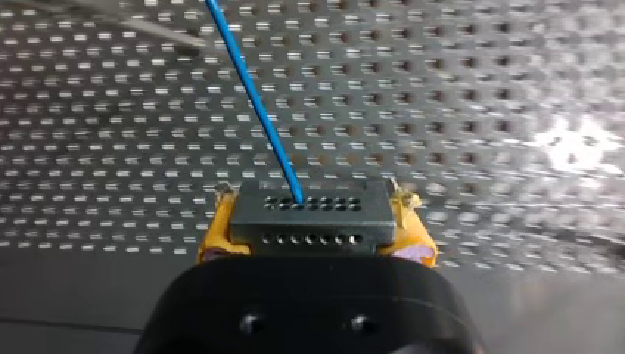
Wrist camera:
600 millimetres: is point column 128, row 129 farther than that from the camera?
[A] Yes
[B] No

B

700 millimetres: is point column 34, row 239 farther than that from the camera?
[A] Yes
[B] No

B

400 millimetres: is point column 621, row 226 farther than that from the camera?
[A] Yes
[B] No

B

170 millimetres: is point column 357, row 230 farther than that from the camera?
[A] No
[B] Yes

A

